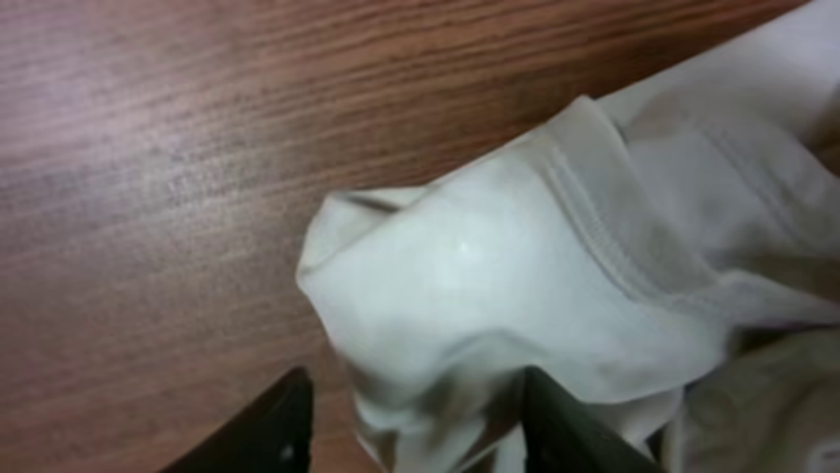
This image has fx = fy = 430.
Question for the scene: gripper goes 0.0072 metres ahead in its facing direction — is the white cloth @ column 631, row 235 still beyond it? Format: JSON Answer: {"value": true}
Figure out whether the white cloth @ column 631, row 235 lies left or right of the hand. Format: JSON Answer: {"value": "right"}
